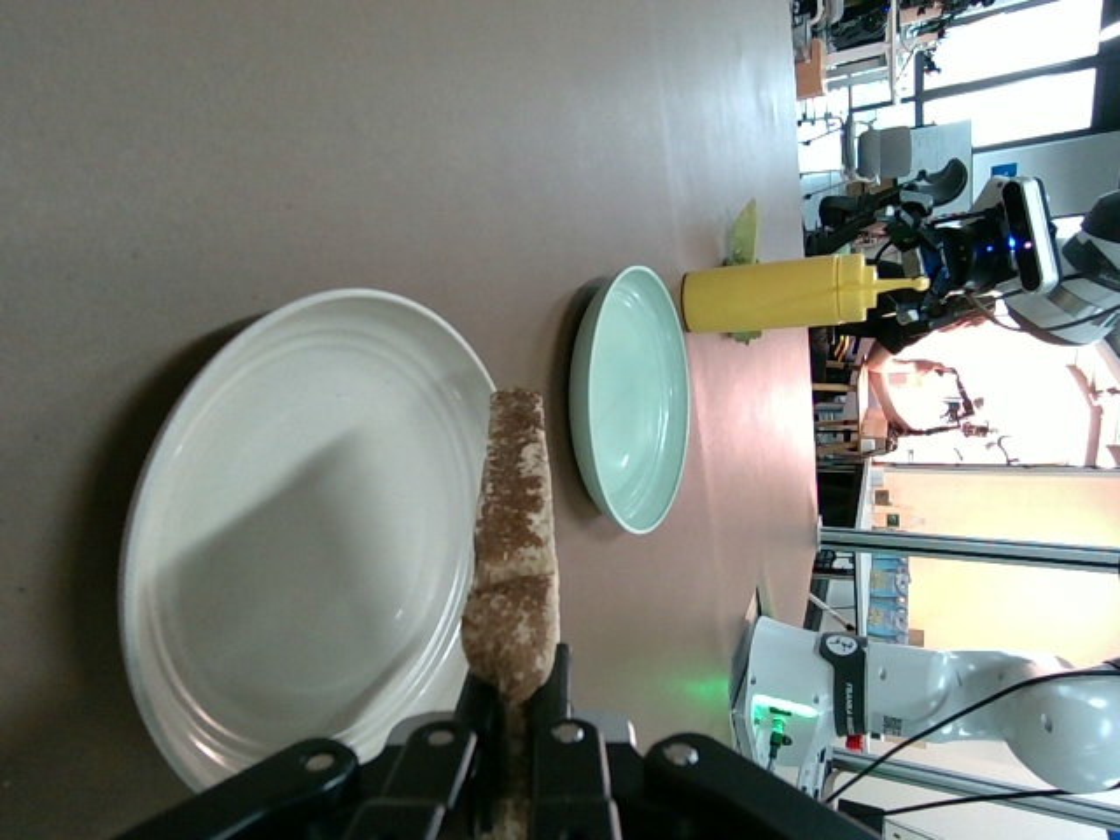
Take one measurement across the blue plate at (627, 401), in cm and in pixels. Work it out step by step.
True span: about 19.7 cm
Edges: (629, 268), (629, 531)
Span in pixels = 531 - 268 = 263 px
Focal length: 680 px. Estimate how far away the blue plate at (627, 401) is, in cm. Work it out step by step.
Distance from the camera = focal length * true span / span in pixels = 680 * 19.7 / 263 = 50.9 cm
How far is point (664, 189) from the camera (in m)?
0.642
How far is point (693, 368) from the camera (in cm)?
72.8
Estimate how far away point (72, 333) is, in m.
0.196
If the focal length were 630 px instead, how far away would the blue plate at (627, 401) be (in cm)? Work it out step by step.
Distance from the camera = focal length * true span / span in pixels = 630 * 19.7 / 263 = 47.2 cm
